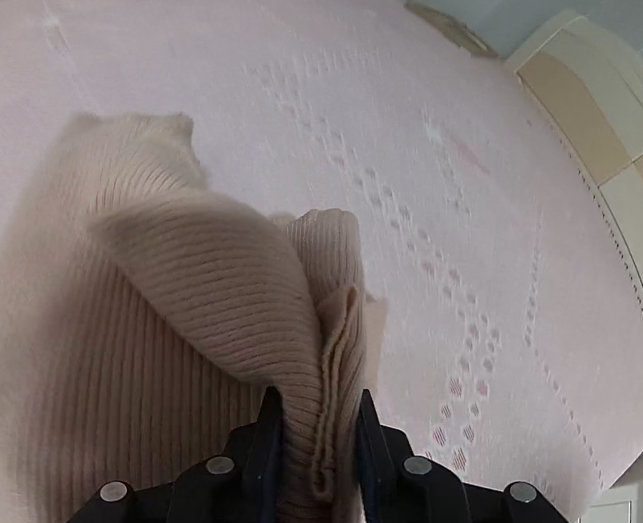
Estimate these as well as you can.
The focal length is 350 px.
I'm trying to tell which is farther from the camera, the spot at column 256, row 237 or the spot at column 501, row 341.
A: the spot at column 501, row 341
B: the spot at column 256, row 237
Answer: A: the spot at column 501, row 341
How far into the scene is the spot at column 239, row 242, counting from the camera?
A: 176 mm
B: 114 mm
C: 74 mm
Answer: B: 114 mm
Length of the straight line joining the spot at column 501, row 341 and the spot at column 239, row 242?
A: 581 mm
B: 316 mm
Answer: B: 316 mm
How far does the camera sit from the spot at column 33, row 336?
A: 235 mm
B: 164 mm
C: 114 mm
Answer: C: 114 mm
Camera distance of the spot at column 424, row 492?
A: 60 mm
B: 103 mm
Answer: A: 60 mm
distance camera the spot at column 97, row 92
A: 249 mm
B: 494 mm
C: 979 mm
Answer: A: 249 mm
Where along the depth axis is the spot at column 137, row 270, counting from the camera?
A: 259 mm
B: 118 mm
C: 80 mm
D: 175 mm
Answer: B: 118 mm
